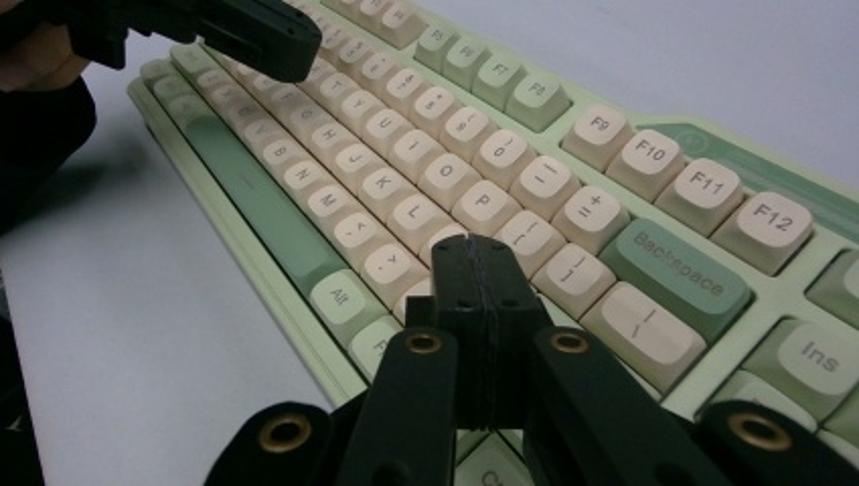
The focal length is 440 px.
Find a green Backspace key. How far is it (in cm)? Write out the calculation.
Position in the image: (675, 272)
Endpoints: (658, 301), (696, 248)
Span in the image = √((696 - 658)² + (301 - 248)²) = 65 px
Actual span ≈ 1.8 cm
Depth = focal length · actual span / span in the image = 440 · 1.8 / 65 = 12.2 cm
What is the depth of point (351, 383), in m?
0.127
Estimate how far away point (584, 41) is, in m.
0.230
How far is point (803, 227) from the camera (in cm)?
11.5
